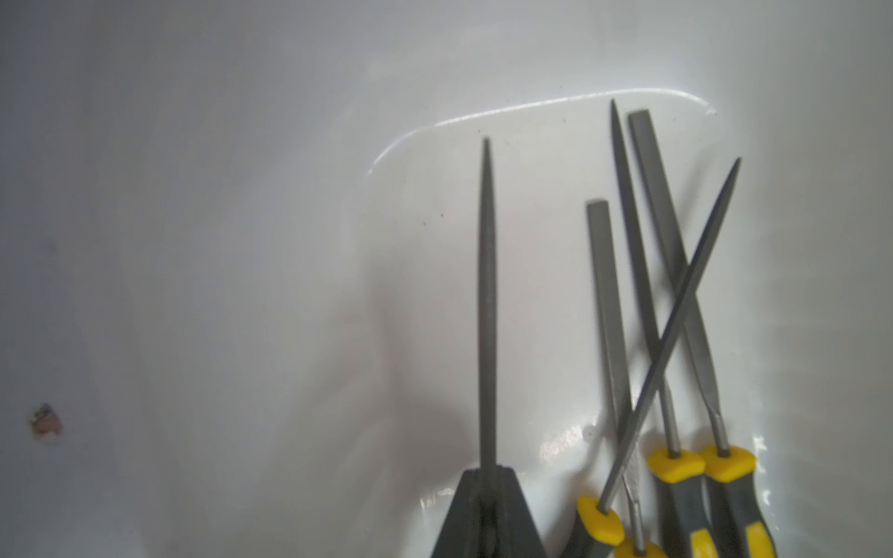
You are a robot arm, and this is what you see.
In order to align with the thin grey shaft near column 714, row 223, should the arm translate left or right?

The lateral correction needed for the thin grey shaft near column 714, row 223 is to the right.

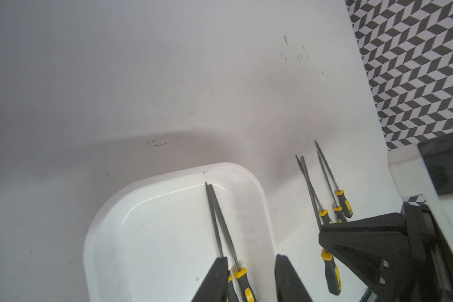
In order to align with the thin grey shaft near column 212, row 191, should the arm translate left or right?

The lateral correction needed for the thin grey shaft near column 212, row 191 is to the left.

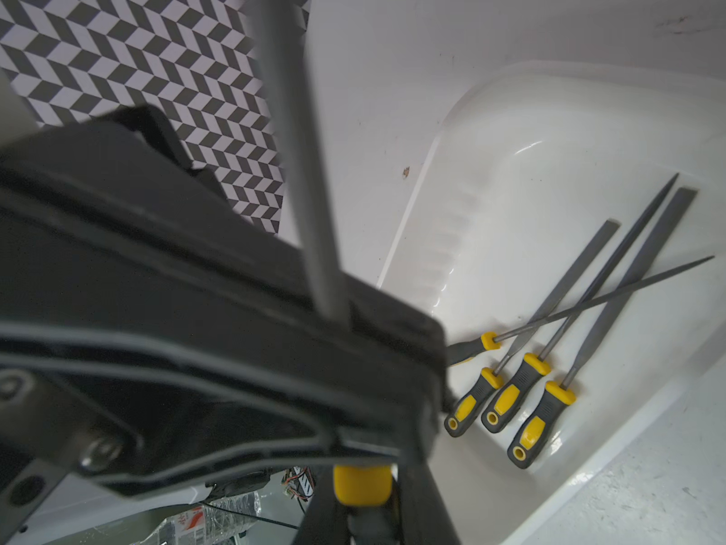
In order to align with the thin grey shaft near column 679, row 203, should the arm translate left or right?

The lateral correction needed for the thin grey shaft near column 679, row 203 is to the right.

